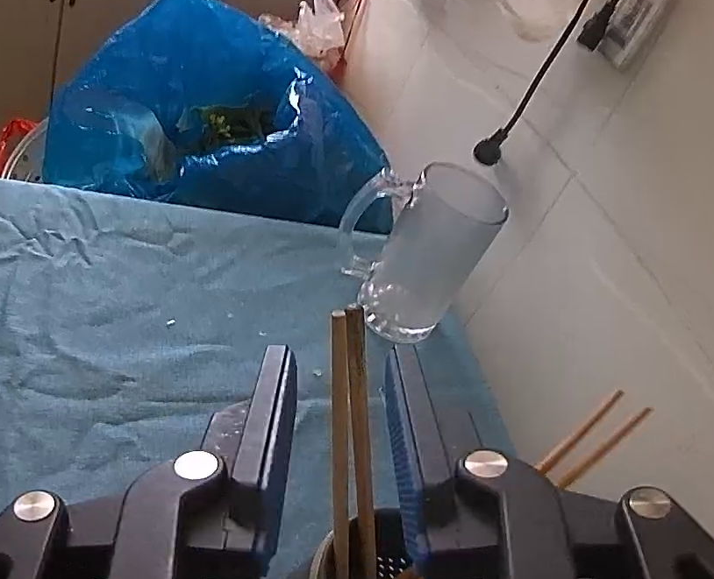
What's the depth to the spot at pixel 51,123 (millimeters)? Roughly 552 millimeters.
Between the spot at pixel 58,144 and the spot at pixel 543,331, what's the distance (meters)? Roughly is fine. Approximately 0.62 meters.
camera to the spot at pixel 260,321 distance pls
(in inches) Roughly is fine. The camera is 18 inches from the spot at pixel 260,321.
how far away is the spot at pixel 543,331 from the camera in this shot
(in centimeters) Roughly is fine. It's roughly 59 centimeters from the lens.
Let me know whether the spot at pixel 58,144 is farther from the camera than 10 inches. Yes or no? Yes.
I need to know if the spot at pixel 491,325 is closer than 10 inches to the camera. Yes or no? No.
